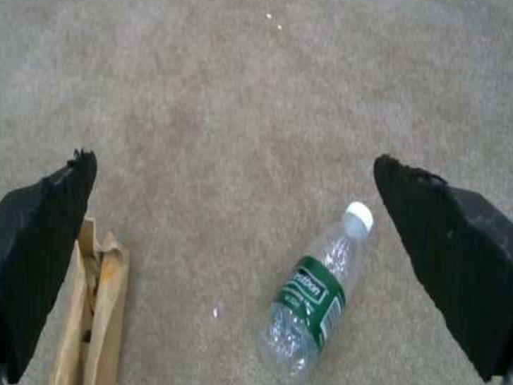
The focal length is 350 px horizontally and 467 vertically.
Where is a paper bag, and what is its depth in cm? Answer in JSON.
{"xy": [93, 314], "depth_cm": 37.5}
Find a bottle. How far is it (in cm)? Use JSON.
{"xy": [315, 297], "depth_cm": 34.6}
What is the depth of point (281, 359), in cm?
33.1
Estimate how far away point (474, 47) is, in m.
0.579
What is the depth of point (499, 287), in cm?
7.8
